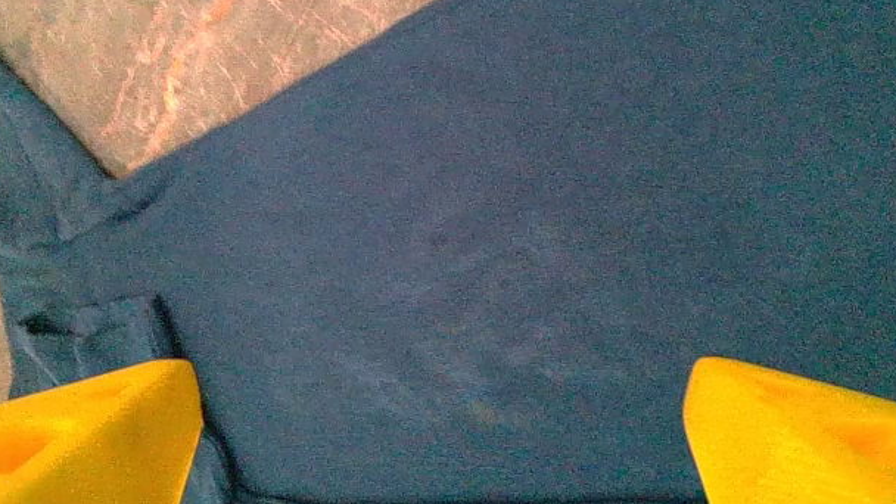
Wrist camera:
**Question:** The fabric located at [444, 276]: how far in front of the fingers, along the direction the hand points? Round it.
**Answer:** Something like 11cm.

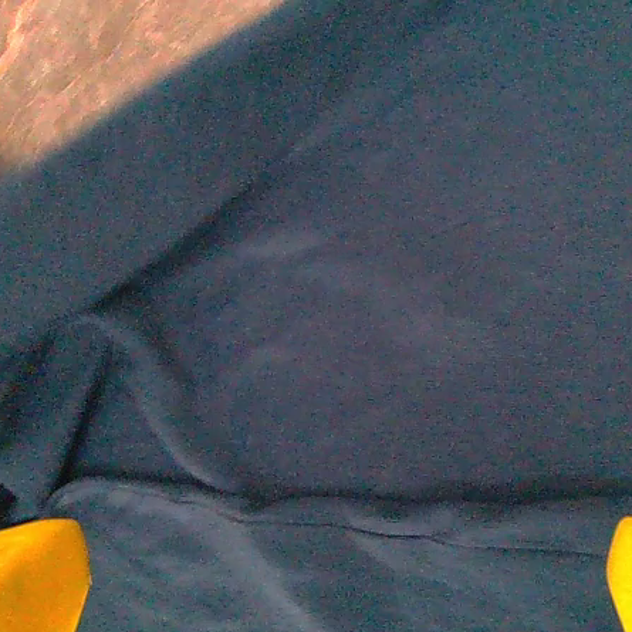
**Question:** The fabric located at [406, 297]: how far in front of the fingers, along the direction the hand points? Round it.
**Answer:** Something like 11cm.

